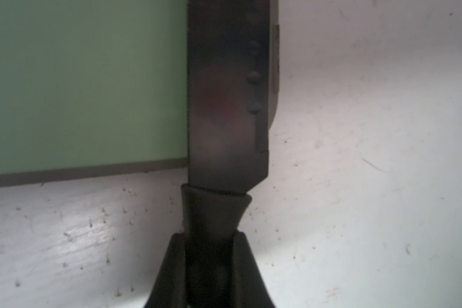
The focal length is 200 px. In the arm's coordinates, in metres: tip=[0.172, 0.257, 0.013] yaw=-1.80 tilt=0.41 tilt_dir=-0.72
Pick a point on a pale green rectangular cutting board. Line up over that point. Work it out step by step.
Pale green rectangular cutting board: at (54, 36)
Spot straight below the gripper: (206, 247)
Offset right in the image ~ -0.060 m
Offset up in the image ~ 0.087 m
Image right, in the arm's axes = (cos(yaw), sin(yaw)) = (cos(-1.80), sin(-1.80)) = (-0.227, -0.974)
Image up, in the arm's axes = (-sin(yaw), cos(yaw)) = (0.974, -0.227)
Move = offset right * image right + offset up * image up = -0.060 * (-0.227, -0.974) + 0.087 * (0.974, -0.227) = (0.098, 0.039) m
Goal = tip + move = (0.172, 0.257) + (0.098, 0.039) = (0.270, 0.296) m
Length of the move = sqrt(0.098**2 + 0.039**2) = 0.105 m
Lined up already (within 0.02 m)? 0.105 >= 0.02, so no
